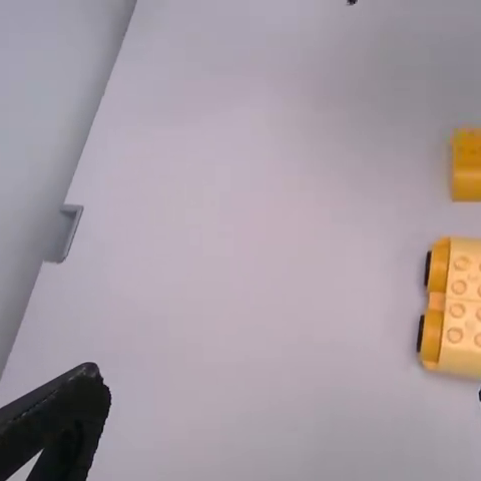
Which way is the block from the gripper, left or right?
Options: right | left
right
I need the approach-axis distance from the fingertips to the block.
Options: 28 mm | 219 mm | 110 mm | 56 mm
219 mm
